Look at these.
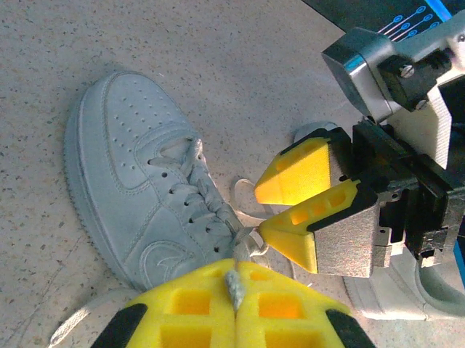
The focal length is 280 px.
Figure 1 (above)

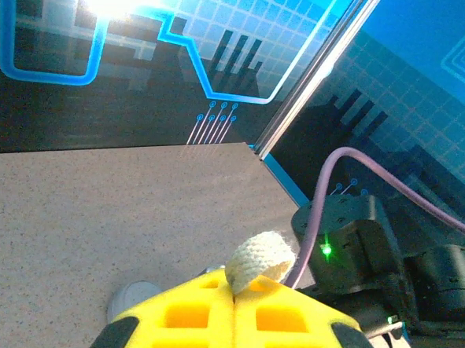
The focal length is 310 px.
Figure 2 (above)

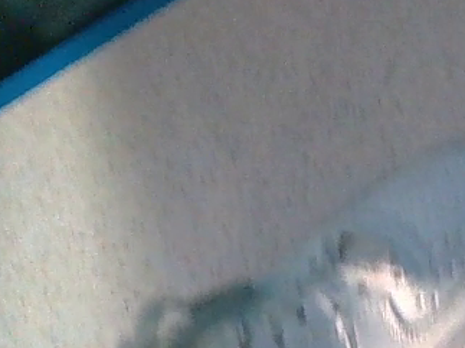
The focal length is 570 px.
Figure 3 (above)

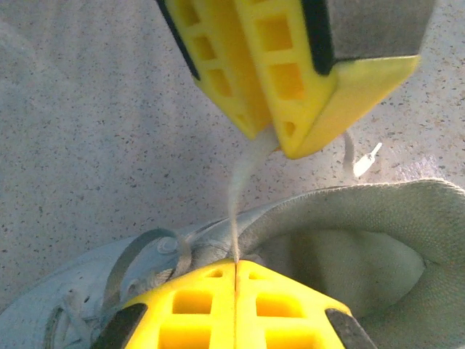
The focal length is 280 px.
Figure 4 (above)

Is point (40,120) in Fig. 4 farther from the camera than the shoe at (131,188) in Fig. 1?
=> Yes
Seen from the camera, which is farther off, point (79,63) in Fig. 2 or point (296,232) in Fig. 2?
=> Point (79,63) in Fig. 2
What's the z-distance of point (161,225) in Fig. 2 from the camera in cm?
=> ~56.2 cm
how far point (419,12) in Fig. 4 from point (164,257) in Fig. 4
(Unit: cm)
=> ~13.4 cm
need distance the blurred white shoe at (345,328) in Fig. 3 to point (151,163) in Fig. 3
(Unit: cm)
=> ~24.6 cm
